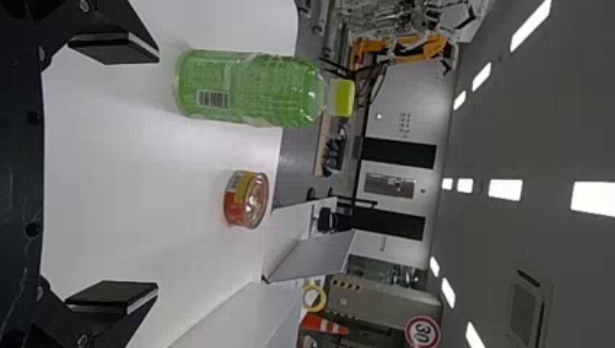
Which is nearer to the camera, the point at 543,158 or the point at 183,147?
the point at 183,147

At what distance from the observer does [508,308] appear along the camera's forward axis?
3847 mm

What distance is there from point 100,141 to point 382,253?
35.667 feet

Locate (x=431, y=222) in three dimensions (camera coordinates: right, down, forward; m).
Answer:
(3.954, 1.595, 10.017)

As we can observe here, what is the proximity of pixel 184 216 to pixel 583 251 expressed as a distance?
3476 mm

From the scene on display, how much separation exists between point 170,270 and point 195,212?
0.063 meters

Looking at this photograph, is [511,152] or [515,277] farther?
[511,152]

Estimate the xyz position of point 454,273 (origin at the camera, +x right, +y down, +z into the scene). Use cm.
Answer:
(313.9, 215.3, 667.3)

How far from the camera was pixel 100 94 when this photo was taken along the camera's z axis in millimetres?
211

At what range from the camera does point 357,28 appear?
4901mm

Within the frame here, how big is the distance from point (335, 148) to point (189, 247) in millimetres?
4839

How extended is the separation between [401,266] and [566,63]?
8028 millimetres

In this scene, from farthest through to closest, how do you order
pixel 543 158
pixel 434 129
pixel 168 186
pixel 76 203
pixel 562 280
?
pixel 434 129 > pixel 543 158 > pixel 562 280 > pixel 168 186 > pixel 76 203

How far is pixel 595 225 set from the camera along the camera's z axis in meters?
2.572

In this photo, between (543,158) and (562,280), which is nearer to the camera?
(562,280)

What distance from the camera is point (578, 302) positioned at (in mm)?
2623

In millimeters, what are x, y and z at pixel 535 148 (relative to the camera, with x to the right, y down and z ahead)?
(2838, -302, 3871)

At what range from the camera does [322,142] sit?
15.848 ft

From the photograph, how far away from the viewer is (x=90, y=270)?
0.223 meters

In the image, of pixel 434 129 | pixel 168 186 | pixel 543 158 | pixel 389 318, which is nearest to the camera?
pixel 168 186

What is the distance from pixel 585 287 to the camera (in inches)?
100.81

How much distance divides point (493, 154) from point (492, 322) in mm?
2739

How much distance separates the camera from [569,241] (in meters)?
2.886
